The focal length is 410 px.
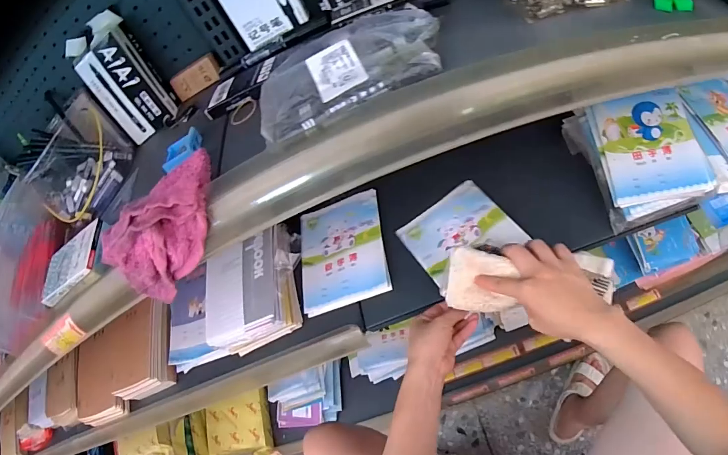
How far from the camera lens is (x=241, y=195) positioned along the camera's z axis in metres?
0.328

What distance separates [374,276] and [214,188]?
0.330m

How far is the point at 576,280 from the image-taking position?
378 millimetres

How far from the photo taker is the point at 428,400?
0.437 metres

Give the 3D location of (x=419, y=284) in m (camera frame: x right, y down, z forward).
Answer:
(0.080, 0.082, 0.583)

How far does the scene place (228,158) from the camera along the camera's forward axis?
1.219 ft

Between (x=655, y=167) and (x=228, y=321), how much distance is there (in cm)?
66.6

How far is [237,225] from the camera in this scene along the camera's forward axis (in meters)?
0.338

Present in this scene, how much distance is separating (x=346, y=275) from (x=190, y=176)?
359 mm

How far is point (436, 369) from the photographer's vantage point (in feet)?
1.508

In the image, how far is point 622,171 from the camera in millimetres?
497

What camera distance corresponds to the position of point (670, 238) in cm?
78.3

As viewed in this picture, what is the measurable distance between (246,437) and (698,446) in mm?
1034

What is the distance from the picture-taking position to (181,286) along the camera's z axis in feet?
2.440

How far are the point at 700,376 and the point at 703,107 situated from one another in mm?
466

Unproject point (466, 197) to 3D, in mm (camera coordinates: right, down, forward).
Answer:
(154, -47, 612)

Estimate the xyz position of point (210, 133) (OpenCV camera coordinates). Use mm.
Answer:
(-168, -103, 412)
